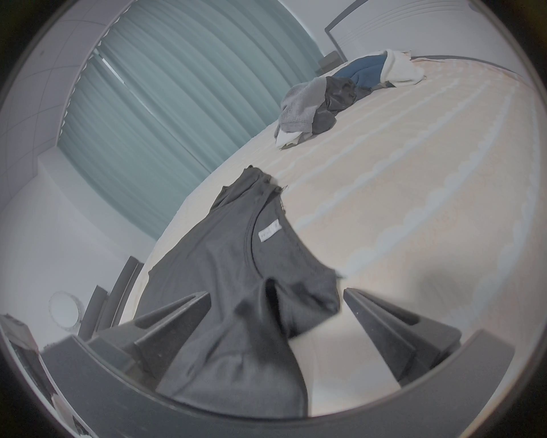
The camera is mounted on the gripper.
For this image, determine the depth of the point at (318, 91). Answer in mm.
That's 291 mm.
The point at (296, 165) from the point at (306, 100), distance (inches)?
They're about 7.1 in apart.
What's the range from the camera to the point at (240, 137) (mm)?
It's roughly 1360 mm from the lens.
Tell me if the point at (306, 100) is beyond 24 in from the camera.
No
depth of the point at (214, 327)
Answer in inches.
Estimated at 5.4 in.
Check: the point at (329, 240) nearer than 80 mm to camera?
No
